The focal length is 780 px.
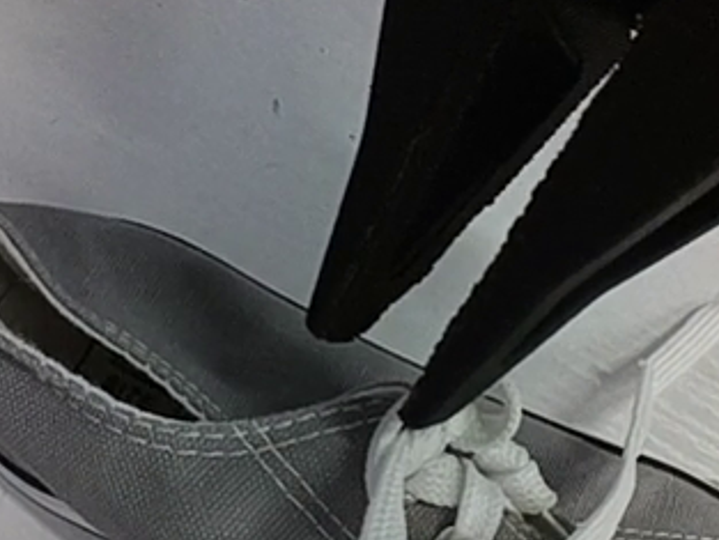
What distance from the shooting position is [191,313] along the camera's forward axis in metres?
0.154

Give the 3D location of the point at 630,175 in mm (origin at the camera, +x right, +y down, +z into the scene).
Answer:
(32, -11, 87)

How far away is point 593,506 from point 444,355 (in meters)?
0.060

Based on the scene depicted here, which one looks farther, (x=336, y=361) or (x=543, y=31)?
(x=336, y=361)

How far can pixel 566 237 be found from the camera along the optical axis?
0.306 ft

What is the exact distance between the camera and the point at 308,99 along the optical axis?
0.758ft

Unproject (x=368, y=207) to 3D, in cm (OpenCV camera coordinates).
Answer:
(0.1, -0.9, 11.0)

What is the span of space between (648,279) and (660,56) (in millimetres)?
150

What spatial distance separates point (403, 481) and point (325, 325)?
2.8 cm

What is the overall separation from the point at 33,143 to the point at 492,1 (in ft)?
0.526

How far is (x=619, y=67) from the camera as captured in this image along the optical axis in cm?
8.5

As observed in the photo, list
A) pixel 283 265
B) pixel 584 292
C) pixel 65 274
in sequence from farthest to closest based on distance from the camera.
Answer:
1. pixel 283 265
2. pixel 65 274
3. pixel 584 292

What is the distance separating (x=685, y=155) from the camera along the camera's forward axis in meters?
0.083

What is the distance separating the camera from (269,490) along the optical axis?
12.6 cm

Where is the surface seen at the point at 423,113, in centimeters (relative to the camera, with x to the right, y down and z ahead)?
(0.9, -2.1, 10.2)

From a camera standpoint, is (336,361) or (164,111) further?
(164,111)

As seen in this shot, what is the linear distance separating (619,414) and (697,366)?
0.032 metres

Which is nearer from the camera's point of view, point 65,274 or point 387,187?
point 387,187

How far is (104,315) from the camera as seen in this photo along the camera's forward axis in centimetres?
14.2

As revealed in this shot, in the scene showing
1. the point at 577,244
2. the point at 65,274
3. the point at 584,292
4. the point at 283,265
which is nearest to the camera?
the point at 577,244

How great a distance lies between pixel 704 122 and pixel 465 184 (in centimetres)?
5.2

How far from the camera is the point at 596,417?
0.198 m

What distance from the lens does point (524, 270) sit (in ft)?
0.320
